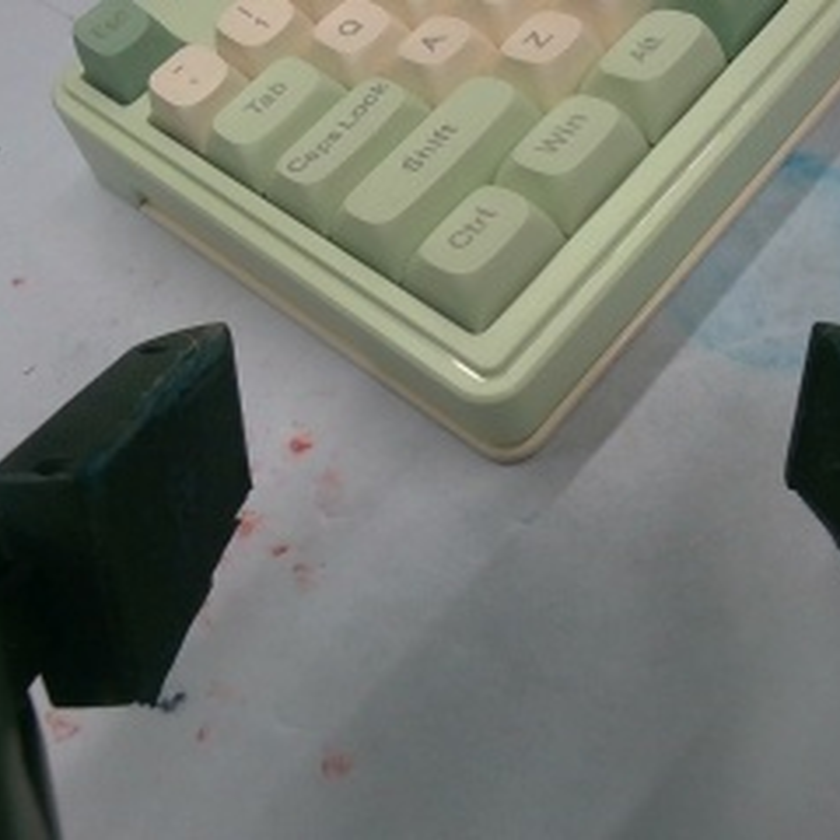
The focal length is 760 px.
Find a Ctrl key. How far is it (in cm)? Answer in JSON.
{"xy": [481, 239], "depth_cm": 12.1}
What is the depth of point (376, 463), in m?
0.141
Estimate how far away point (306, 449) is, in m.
0.146
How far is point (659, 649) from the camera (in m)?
0.114
